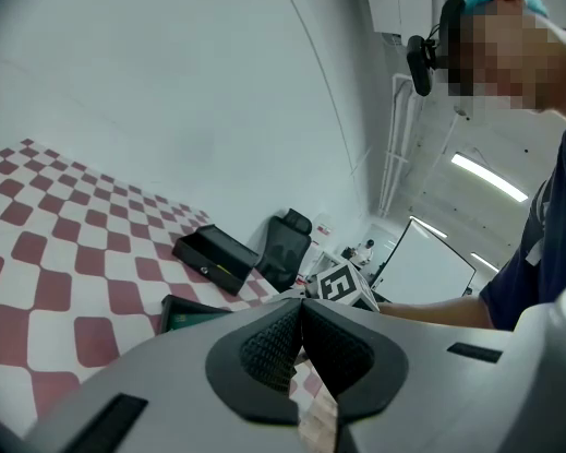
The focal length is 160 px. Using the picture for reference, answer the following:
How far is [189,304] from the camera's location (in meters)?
0.243

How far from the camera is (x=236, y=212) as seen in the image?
119.3cm

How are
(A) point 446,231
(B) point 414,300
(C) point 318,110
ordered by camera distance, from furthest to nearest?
(A) point 446,231
(B) point 414,300
(C) point 318,110

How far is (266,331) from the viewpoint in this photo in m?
0.073

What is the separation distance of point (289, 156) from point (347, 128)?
929 millimetres

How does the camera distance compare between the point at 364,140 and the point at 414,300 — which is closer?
the point at 414,300

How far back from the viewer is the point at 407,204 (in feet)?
12.717

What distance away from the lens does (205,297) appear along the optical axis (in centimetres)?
39.6

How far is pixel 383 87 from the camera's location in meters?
1.587

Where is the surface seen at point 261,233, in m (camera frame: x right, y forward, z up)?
(-0.202, 1.525, -0.061)

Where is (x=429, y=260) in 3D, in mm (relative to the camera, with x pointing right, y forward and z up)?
(1518, 1338, -383)

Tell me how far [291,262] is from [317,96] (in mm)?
1473

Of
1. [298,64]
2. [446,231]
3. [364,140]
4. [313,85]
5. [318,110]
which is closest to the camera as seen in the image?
[298,64]

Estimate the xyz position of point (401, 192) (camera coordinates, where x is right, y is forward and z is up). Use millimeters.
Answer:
(3423, 3986, 955)

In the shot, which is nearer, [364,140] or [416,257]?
[416,257]

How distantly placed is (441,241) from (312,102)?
1.893 meters

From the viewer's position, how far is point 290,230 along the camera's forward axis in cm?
152.4

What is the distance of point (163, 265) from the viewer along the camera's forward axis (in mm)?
391

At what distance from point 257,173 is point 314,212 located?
3.626 feet

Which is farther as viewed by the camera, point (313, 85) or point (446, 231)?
point (446, 231)

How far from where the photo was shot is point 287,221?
1511 mm

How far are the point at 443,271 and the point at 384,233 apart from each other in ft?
9.796

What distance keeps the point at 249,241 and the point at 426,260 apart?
1.812 meters
